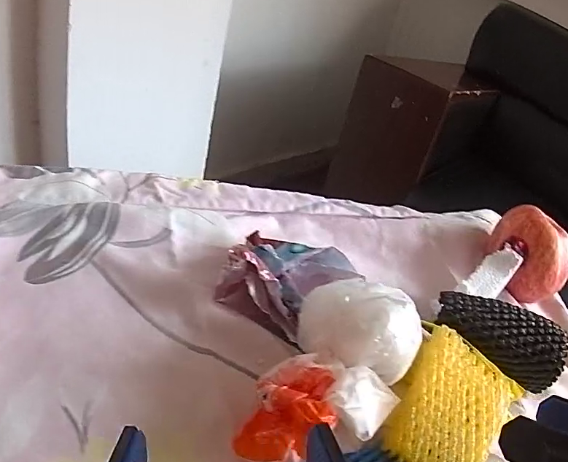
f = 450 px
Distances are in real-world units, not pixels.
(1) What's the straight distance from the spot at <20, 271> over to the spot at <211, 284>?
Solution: 0.12 metres
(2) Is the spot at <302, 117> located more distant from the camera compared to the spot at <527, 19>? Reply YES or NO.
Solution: YES
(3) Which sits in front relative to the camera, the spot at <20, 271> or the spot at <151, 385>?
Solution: the spot at <151, 385>
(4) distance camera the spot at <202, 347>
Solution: 0.23 metres
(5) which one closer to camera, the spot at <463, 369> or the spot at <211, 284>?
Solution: the spot at <463, 369>
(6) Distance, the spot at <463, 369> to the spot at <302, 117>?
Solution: 1.28 metres
